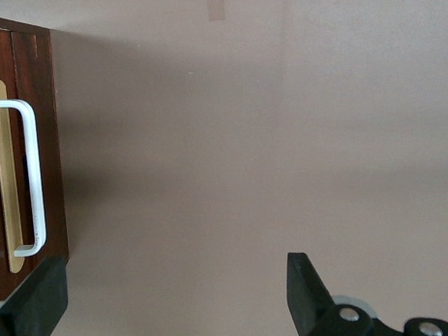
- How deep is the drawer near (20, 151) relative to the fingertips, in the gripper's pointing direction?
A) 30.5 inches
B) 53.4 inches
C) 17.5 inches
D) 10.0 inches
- D) 10.0 inches
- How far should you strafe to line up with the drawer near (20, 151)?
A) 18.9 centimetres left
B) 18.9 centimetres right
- A) 18.9 centimetres left
